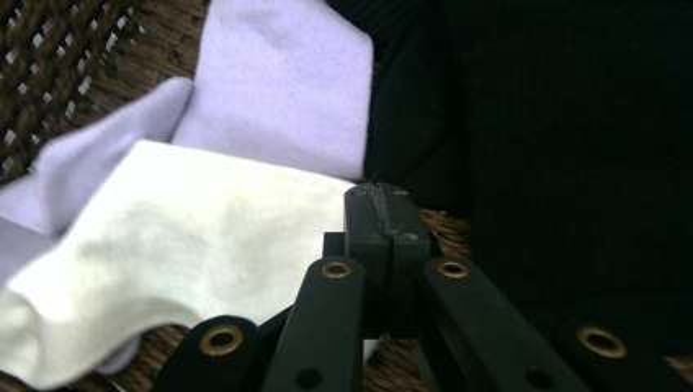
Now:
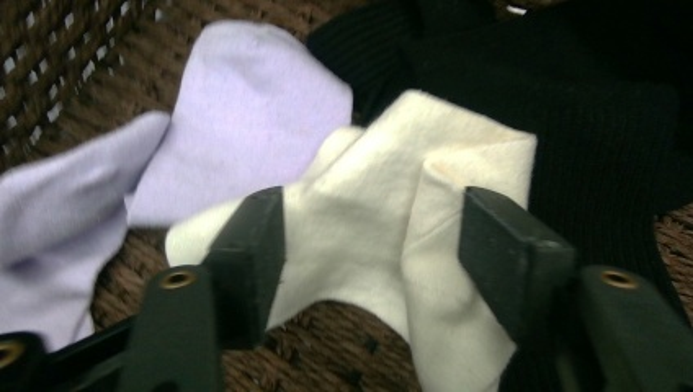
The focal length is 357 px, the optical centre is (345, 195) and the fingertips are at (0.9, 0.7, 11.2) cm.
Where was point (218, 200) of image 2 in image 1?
[244, 163]
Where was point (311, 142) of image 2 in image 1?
[332, 96]
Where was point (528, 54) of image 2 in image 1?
out of view
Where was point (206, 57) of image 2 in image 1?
[223, 17]
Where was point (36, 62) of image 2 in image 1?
[62, 37]
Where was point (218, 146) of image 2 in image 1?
[240, 107]
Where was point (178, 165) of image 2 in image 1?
[204, 130]
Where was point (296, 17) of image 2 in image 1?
out of view
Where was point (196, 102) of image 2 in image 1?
[217, 64]
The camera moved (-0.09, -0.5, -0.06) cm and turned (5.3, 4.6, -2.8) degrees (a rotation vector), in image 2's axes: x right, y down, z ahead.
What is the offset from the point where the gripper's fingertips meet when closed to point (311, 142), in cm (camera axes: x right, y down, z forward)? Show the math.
In image 1: (332, 96)
Lens distortion: small
Without the rotation = (332, 96) rotated by (-5.3, -4.6, 2.8) degrees = (308, 129)
Disparity in y = 129 - 142 = -13 px
Pixels from centre = 129 - 195 = -66 px
Depth = (focal length * move down - pixels from centre * move ahead) / disparity = (357 * (-0.5) - (-66) * (-0.06)) / (-13) = (-178.5 - 3.96) / (-13) = -182.46 / (-13) = 14.0 cm
Right of the camera = (x - centre x) * depth / focal length = (311 - 345) * 14.0 / 357 = -1.3 cm
Down from the camera = (y - centre y) * depth / focal length = (142 - 195) * 14.0 / 357 = -2.1 cm
Offset = (right, down, depth) - fingertips = (-1.3, -2.1, 14.0) - (0.9, 0.7, 11.2) = (-2.2, -2.8, 2.8) cm
Would the fingertips close on that exact spot? no
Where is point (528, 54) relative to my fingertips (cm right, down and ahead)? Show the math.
In image 1: out of view, so can't triangulate
Depth by eye: about 12.1 cm
Right of the camera = (x - centre x) * depth / focal length = (528 - 345) * 12.1 / 357 = 6.2 cm
Down from the camera = (y - centre y) * depth / focal length = (54 - 195) * 12.1 / 357 = -4.8 cm
Offset = (right, down, depth) - fingertips = (6.2, -4.8, 12.1) - (0.9, 0.7, 11.2) = (5.3, -5.5, 0.9) cm
Would the fingertips close on that exact spot? no
